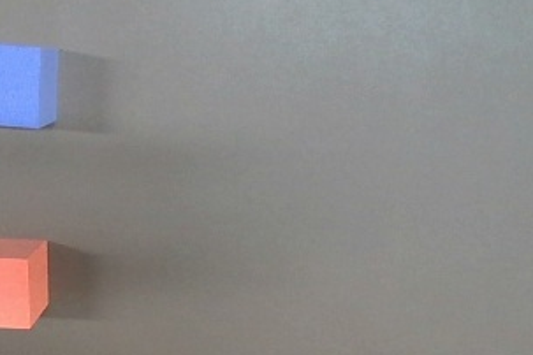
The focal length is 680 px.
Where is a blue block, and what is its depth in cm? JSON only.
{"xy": [7, 83], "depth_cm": 50.1}
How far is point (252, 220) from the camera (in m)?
0.59
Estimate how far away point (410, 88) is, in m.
0.56
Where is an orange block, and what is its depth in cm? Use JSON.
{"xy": [0, 276], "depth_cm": 54.1}
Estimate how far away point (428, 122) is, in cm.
56.2
